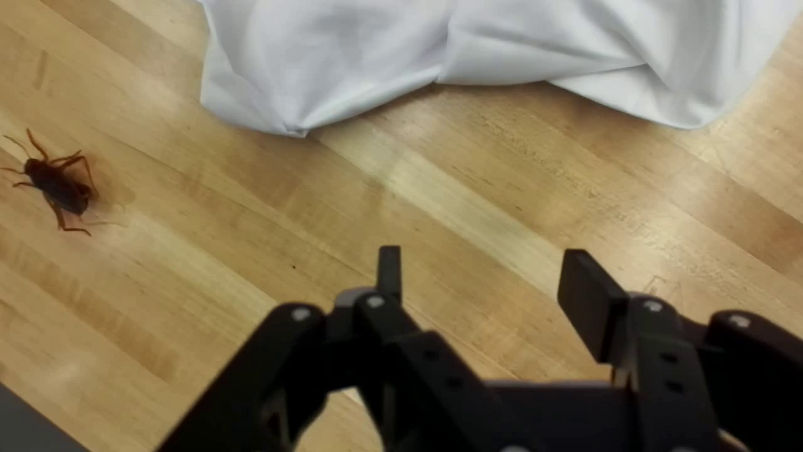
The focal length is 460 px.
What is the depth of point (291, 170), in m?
0.289
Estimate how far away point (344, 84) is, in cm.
25.1
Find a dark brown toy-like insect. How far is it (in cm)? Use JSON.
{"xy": [58, 186], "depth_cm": 30.6}
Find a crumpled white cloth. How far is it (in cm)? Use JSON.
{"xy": [352, 56], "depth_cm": 24.7}
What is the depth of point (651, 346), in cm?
9.8
